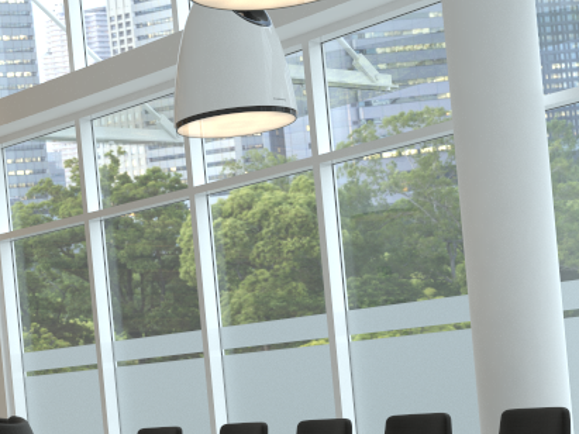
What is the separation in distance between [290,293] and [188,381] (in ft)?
5.37

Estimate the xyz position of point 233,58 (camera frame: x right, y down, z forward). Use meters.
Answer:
(-0.39, -1.06, 8.72)

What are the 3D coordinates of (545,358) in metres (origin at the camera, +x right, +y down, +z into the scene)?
(1.83, 1.02, 9.17)

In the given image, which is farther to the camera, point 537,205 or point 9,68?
point 9,68

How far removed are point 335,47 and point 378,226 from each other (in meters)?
1.66

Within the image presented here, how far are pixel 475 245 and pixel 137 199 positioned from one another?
4.81 metres

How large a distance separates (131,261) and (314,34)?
3.26 metres

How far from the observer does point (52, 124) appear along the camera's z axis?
13807 millimetres

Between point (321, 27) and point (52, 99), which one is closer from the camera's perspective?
point (321, 27)

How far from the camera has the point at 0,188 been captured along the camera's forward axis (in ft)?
47.6

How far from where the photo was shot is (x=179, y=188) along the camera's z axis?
12792 millimetres

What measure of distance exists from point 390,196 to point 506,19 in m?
2.14

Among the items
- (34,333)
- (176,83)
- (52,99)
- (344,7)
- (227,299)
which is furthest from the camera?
(34,333)

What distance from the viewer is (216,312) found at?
40.7ft

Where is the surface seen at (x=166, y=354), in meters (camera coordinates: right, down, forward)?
(-1.26, 1.41, 12.84)

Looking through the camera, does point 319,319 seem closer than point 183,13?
Yes

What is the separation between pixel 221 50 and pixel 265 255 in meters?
3.61

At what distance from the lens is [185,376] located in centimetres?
1267

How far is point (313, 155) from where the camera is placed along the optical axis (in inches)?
451

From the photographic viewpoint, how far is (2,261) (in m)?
14.3

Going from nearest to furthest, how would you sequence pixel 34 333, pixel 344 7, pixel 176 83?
pixel 176 83
pixel 344 7
pixel 34 333

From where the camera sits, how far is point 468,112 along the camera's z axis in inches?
373

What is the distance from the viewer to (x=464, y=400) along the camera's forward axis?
10495mm
